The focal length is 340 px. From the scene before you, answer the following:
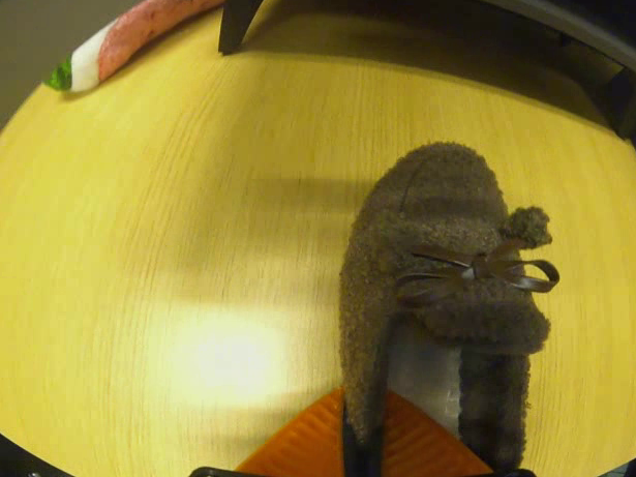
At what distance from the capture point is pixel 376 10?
292 mm

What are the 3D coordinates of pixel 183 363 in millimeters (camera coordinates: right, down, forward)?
(-73, 73, 154)

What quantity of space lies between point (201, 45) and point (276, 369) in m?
0.312

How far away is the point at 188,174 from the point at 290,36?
7.34 inches

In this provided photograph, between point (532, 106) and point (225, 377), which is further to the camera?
point (532, 106)

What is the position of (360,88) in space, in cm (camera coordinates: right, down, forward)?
(2.9, -13.4, 23.3)

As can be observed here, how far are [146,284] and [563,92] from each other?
1.472 ft

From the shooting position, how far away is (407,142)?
0.705 feet

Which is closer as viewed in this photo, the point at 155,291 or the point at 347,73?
the point at 155,291

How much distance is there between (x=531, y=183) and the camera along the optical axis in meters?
0.211

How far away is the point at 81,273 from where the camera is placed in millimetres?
169

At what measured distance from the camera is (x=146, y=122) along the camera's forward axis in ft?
0.697

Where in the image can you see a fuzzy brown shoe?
(442, 294)

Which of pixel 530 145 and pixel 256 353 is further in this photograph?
pixel 530 145

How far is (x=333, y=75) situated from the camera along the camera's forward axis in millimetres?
238

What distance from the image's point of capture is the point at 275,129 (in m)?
0.212

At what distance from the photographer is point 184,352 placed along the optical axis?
0.156 meters

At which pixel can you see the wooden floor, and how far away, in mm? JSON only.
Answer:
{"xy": [147, 244], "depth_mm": 178}

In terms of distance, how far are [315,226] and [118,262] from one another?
0.402 feet
